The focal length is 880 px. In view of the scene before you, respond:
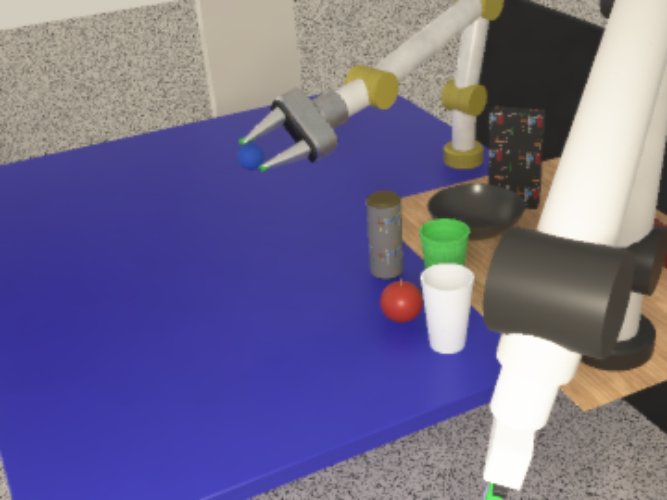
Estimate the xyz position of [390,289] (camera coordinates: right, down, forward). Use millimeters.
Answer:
(82, 58, 1270)

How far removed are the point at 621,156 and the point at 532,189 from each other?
79.9 cm

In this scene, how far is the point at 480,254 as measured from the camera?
1442 millimetres

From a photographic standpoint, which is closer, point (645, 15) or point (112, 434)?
point (645, 15)

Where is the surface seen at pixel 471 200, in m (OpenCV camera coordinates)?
(0.245, -0.087, 1.561)

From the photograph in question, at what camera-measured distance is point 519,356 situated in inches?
27.77

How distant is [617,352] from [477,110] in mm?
683

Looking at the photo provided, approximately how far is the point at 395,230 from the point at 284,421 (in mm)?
375

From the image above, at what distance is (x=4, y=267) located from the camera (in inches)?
59.71

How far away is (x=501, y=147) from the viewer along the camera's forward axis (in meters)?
1.53

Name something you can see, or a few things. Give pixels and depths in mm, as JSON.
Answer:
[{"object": "can", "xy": [384, 234], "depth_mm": 1351}, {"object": "box", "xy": [517, 150], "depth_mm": 1520}, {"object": "cup", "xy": [443, 234], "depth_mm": 1362}]

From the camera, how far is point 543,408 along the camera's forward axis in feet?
2.40

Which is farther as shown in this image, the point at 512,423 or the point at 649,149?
the point at 649,149

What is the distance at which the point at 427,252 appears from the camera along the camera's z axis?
4.327ft

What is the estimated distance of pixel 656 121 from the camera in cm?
100.1

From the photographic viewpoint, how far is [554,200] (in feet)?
2.41

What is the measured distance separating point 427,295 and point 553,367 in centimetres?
48.2
